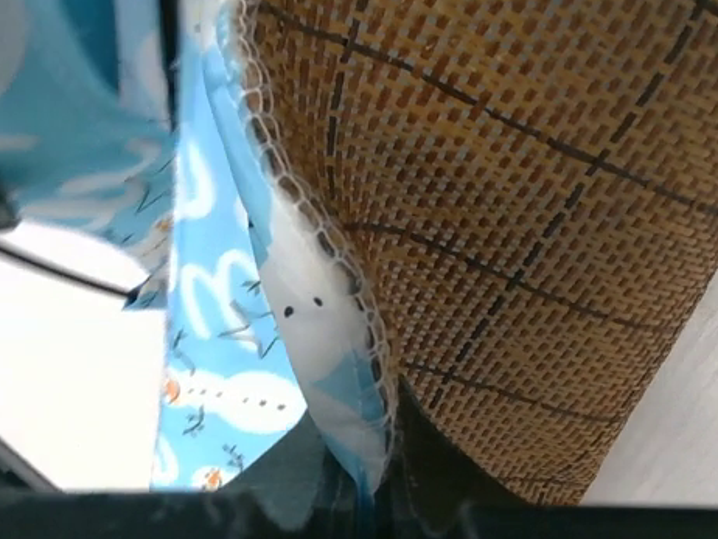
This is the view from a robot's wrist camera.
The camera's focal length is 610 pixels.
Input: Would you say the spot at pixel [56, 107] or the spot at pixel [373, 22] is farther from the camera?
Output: the spot at pixel [56, 107]
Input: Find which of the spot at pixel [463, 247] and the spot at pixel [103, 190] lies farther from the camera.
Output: the spot at pixel [103, 190]
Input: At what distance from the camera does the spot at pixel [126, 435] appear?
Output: 33.5 cm
